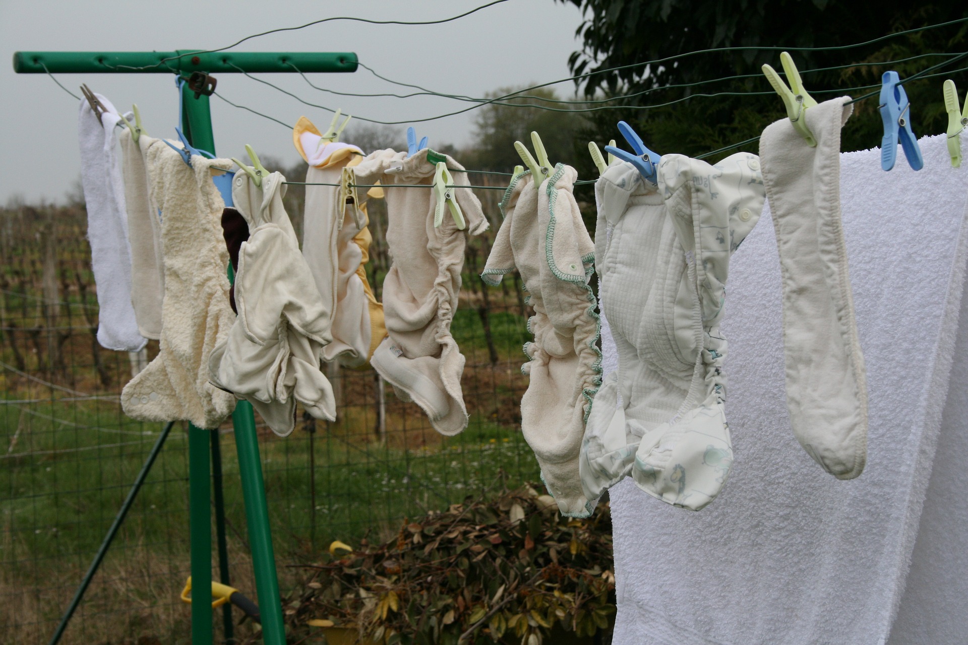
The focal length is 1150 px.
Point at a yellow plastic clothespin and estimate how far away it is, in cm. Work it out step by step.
Location: (793, 95)
Endpoints: (780, 52), (812, 146)
Span in pixels = √((812 - 780)² + (146 - 52)²) = 99 px
Real span ≈ 7.8 cm
Distance from the camera = focal length × real span / span in pixels = 1150 × 7.8 / 99 = 90.6 cm
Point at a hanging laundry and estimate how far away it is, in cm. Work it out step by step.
Location: (818, 291)
Endpoints: (806, 111), (838, 477)
Span in pixels = √((838 - 806)² + (477 - 111)²) = 367 px
Real span ≈ 29.3 cm
Distance from the camera = focal length × real span / span in pixels = 1150 × 29.3 / 367 = 91.8 cm
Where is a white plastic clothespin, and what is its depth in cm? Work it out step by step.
Location: (446, 197)
Endpoints: (438, 162), (457, 229)
Span in pixels = √((457 - 438)² + (229 - 162)²) = 70 px
Real span ≈ 8.0 cm
Distance from the camera = focal length × real span / span in pixels = 1150 × 8.0 / 70 = 131.4 cm
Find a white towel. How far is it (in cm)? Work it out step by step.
Location: (107, 227)
Endpoints: (95, 94), (120, 349)
Span in pixels = √((120 - 95)² + (349 - 94)²) = 256 px
Real span ≈ 36.8 cm
Distance from the camera = focal length × real span / span in pixels = 1150 × 36.8 / 256 = 165.3 cm
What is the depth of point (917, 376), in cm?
114.7
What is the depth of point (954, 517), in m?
1.205
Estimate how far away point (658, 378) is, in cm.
109.5
